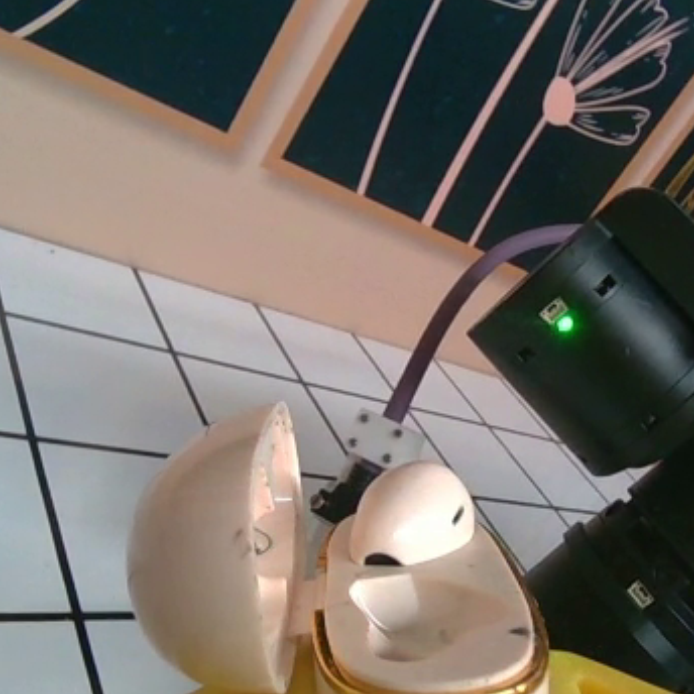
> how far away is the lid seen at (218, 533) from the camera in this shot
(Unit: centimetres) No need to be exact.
7
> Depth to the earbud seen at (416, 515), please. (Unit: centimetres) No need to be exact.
9
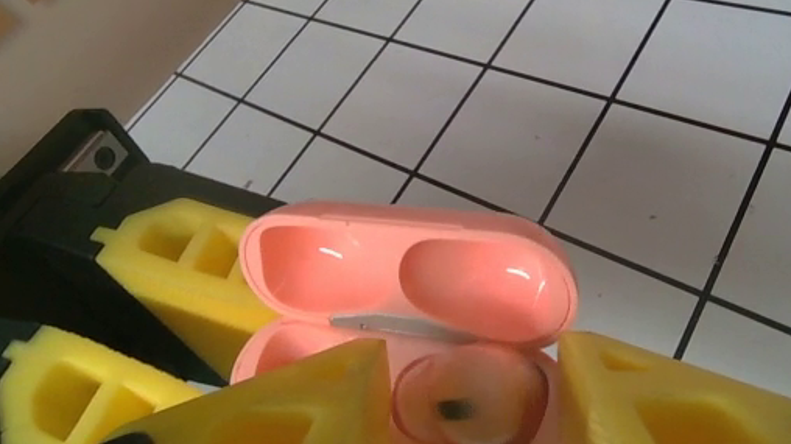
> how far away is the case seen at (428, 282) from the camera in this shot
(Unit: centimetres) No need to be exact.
10
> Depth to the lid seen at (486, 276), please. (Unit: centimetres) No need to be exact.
10
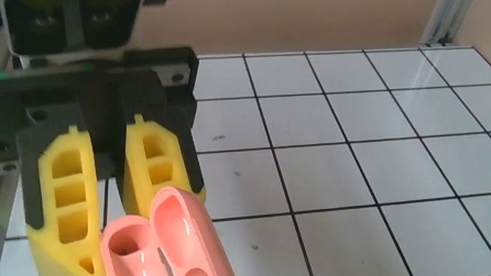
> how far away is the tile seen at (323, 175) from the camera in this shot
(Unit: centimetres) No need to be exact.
52
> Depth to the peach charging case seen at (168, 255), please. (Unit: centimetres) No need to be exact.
15
